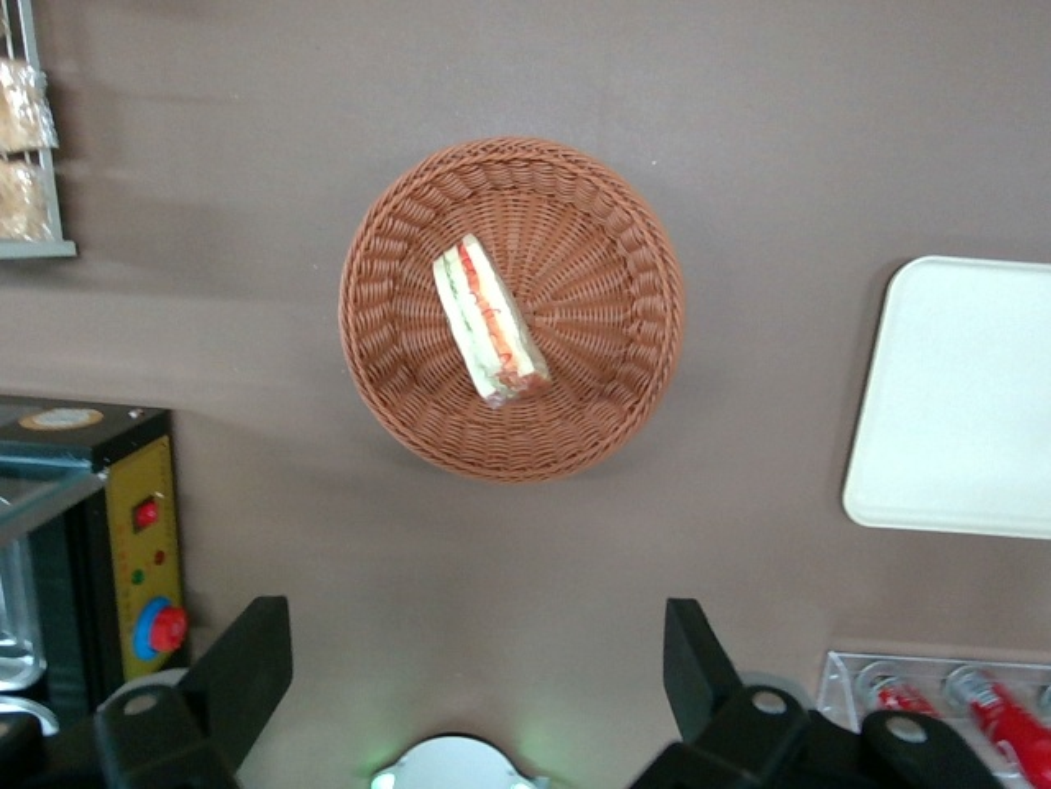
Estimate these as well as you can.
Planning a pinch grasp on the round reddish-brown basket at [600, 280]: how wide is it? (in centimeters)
29.1
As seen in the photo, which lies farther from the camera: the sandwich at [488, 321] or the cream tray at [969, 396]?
cream tray
